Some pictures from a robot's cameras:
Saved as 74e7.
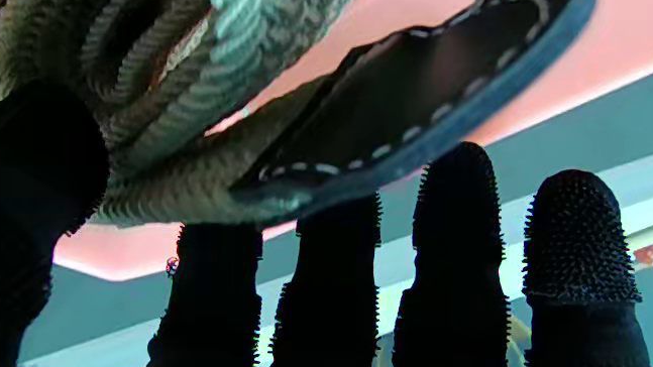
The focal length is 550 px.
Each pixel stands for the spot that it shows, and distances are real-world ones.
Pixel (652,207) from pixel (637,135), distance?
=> 2 in
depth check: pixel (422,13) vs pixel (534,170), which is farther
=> Pixel (534,170)
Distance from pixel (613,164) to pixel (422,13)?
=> 13 in
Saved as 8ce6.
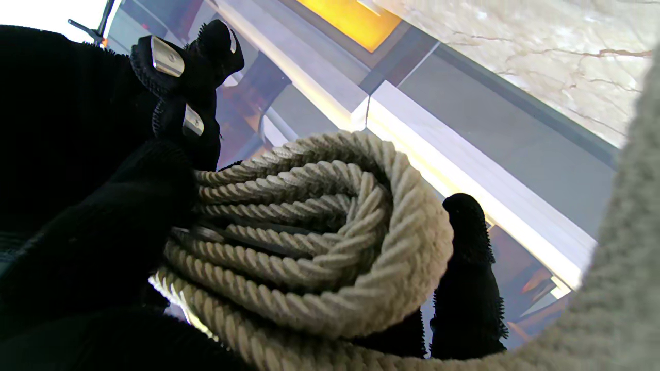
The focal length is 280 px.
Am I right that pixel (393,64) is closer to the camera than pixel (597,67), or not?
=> No
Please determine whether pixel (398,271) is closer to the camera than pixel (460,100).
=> Yes
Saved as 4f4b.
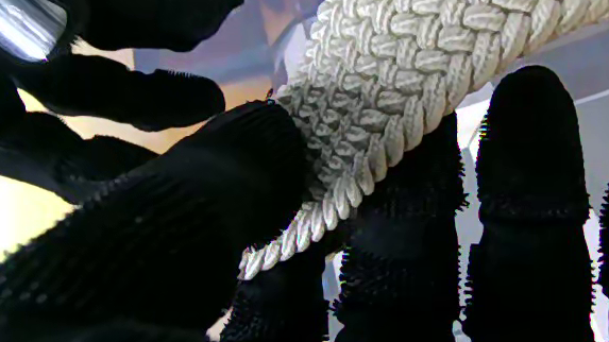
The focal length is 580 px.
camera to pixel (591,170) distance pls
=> 17 in
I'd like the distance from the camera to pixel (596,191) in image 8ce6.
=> 12 in
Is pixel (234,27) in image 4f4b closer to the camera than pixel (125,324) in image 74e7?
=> No
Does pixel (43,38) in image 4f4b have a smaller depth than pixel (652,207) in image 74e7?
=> Yes
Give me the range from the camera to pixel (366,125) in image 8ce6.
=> 17 in
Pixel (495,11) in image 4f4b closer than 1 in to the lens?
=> No
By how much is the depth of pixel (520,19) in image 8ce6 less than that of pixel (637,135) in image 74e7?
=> 8 in
